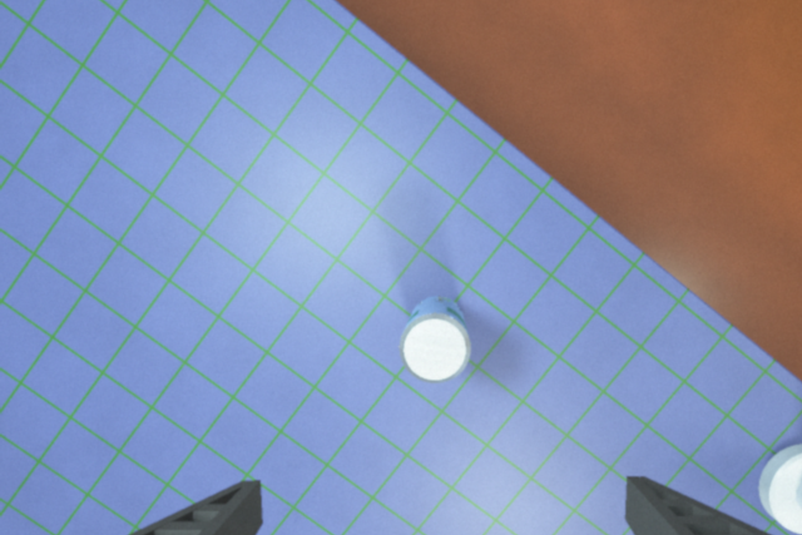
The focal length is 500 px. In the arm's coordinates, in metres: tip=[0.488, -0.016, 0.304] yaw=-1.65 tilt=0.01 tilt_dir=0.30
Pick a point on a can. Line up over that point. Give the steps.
Can: pixel (435, 341)
Where the gripper would land: (444, 337)
Error right in the picture ≈ -0.006 m
Error up in the picture ≈ -0.002 m
Picture right, in the arm's axes = (cos(yaw), sin(yaw)) = (cos(-1.65), sin(-1.65)) = (-0.079, -0.997)
Picture up, in the arm's axes = (-sin(yaw), cos(yaw)) = (0.997, -0.079)
Move = error right × picture right + error up × picture up = -0.006 × (-0.079, -0.997) + (-0.002) × (0.997, -0.079) = (-0.002, 0.006) m
New position = tip + move = (0.488, -0.016) + (-0.002, 0.006) = (0.486, -0.010) m
Distance to move = √((-0.002)² + 0.006²) = 0.006 m
Lined up to begin with (within 0.02 m)? 0.006 < 0.02, so yes
